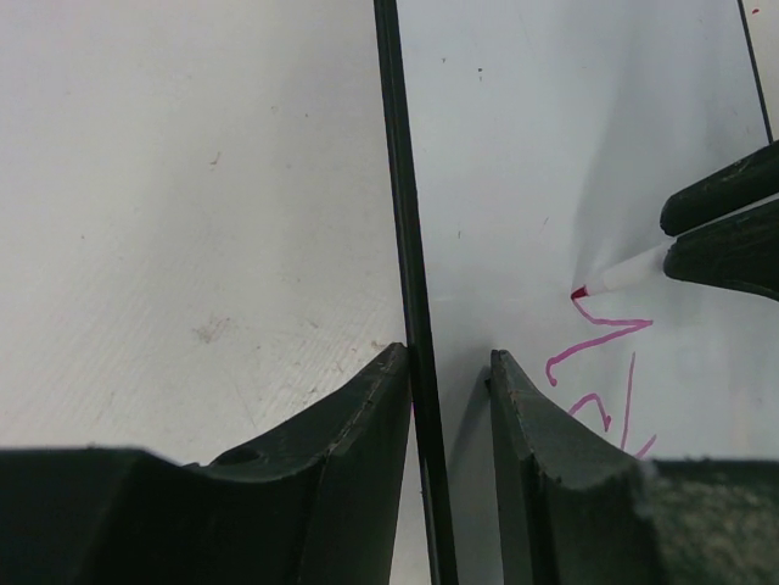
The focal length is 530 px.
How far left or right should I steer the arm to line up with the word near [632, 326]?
Right by 64 mm
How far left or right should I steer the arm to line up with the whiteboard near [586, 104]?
Right by 47 mm
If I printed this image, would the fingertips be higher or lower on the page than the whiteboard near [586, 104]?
Lower
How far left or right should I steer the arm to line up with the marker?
Right by 64 mm
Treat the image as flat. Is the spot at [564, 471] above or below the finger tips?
Below
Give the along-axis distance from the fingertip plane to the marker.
Around 42 mm
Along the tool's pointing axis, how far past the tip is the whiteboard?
Around 96 mm
